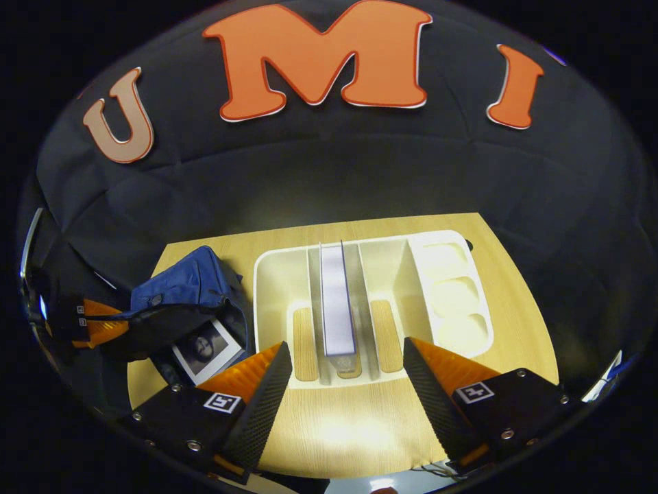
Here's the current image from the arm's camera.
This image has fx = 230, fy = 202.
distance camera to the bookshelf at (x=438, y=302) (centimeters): 28.0
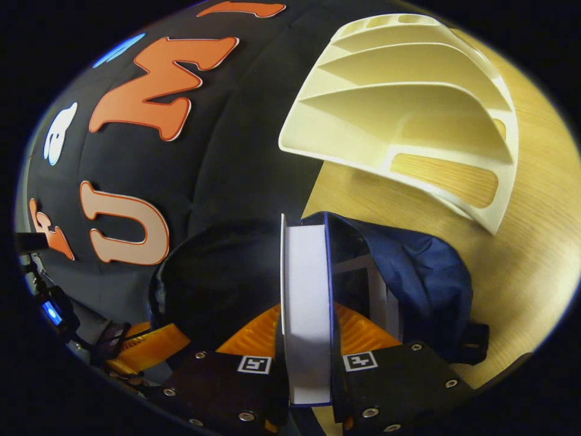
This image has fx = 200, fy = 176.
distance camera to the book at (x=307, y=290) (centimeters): 12.0
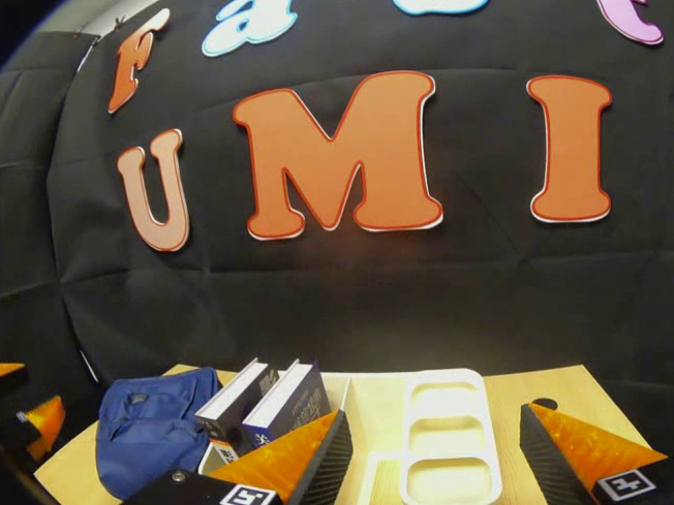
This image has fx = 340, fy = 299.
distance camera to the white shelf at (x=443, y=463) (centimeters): 26.4
